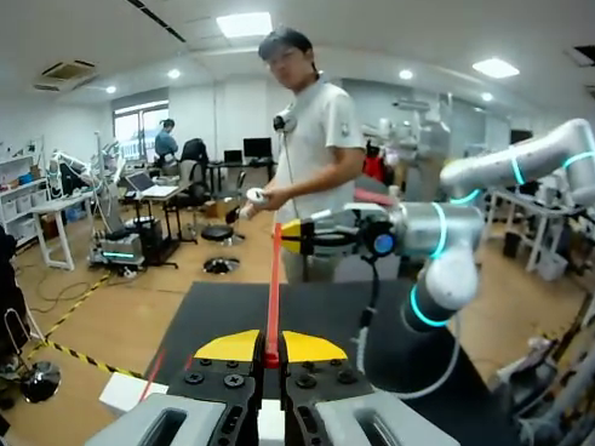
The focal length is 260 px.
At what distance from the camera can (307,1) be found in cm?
185.1

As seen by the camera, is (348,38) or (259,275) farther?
(348,38)

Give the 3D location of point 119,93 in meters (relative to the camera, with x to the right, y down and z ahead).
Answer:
(-3.601, -2.695, 3.852)

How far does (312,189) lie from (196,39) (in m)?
3.171

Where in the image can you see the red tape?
(275,287)

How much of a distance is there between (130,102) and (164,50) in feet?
8.444

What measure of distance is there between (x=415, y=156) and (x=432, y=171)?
0.221 metres

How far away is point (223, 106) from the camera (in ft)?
14.736

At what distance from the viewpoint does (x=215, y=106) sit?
176.59 inches

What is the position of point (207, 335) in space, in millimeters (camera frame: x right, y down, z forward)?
(-201, 259, 524)

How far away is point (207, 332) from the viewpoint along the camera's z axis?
529mm

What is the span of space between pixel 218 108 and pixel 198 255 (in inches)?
127.28

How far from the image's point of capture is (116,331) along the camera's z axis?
1367mm

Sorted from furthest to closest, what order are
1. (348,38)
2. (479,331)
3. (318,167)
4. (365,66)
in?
(365,66) > (348,38) > (479,331) > (318,167)

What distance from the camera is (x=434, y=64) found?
3304mm

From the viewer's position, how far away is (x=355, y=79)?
4487 millimetres

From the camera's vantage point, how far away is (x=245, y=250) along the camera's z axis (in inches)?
110.61

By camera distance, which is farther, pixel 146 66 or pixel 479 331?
pixel 146 66
